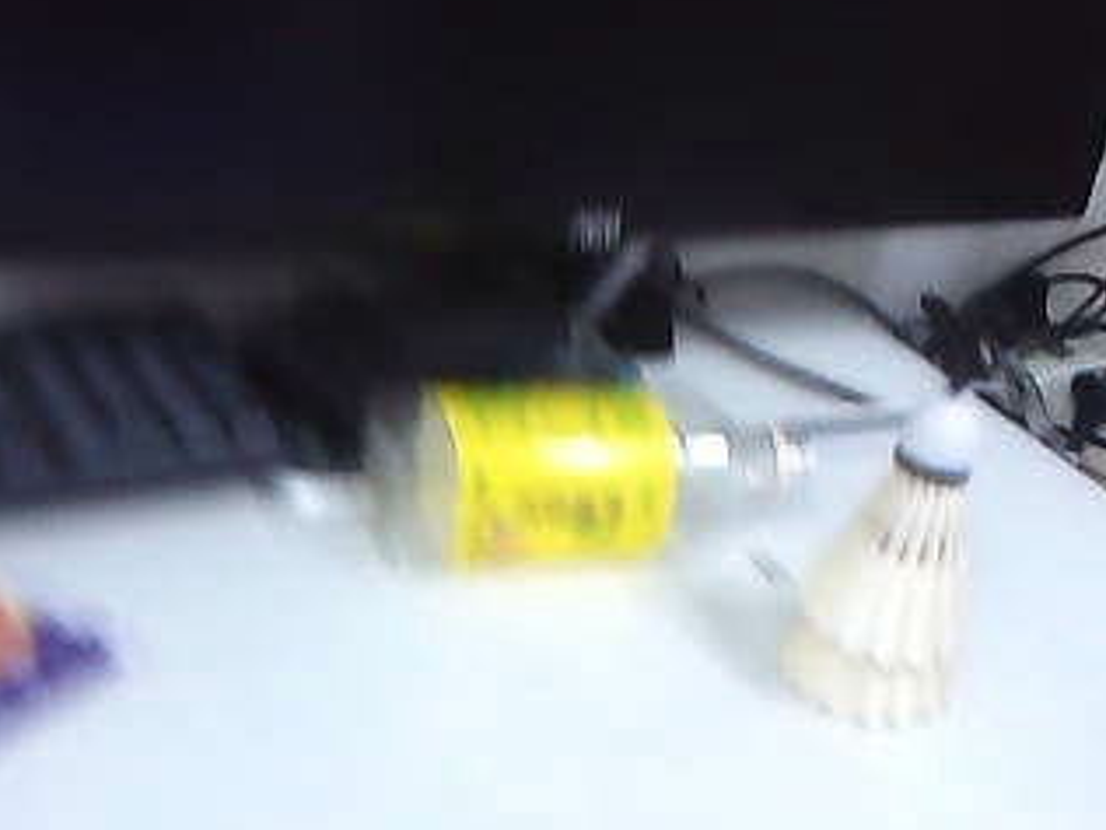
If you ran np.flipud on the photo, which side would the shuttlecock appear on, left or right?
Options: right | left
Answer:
right
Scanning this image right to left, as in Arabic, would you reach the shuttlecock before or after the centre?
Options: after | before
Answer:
before
